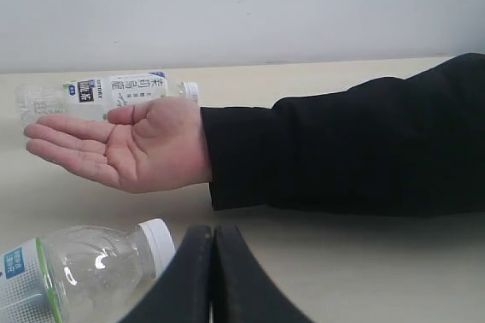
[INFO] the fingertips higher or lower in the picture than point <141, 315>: Higher
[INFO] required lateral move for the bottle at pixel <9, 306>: Left
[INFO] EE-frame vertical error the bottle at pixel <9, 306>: Down 10.5 centimetres
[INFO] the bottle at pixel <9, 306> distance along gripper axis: 9.9 centimetres
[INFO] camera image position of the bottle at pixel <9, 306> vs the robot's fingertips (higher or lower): Lower
